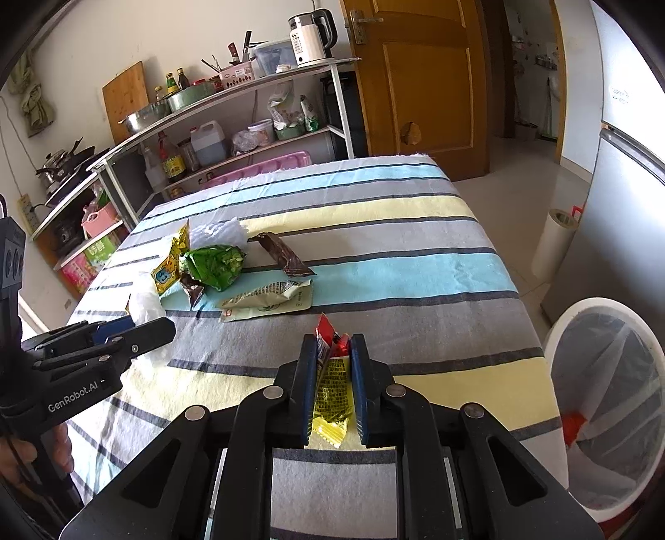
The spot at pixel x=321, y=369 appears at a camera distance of 112 millimetres.
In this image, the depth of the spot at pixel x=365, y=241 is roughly 233 millimetres.
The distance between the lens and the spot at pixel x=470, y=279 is 178 millimetres.
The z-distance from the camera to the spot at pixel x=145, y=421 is 136 millimetres.
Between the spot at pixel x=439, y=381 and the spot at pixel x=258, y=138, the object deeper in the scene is the spot at pixel x=258, y=138.
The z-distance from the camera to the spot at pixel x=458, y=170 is 1247 millimetres.
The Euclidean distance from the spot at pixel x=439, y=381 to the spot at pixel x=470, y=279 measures 88 millimetres.
